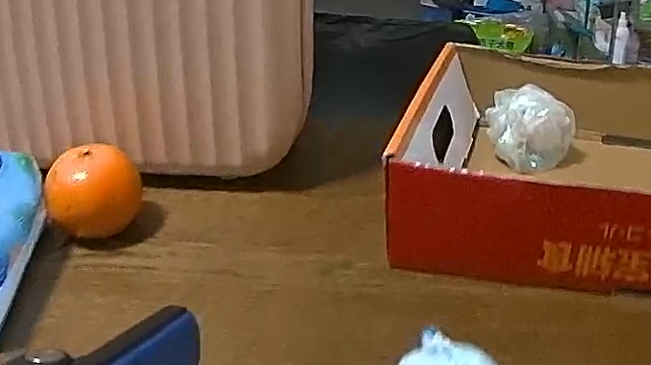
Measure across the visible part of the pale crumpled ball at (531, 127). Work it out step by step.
Physical size: about 6.6 cm
Edges: (488, 137), (574, 119)
Size in pixels = sqrt((574 - 488)^2 + (137 - 119)^2) = 88 px
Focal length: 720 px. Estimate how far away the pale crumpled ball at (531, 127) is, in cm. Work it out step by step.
Depth = focal length * physical size / size in pixels = 720 * 6.6 / 88 = 54.0 cm
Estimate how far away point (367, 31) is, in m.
1.31
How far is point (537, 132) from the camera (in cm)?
52.4
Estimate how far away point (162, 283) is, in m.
0.39
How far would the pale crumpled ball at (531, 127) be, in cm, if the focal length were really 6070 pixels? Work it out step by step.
Depth = focal length * physical size / size in pixels = 6070 * 6.6 / 88 = 455.2 cm
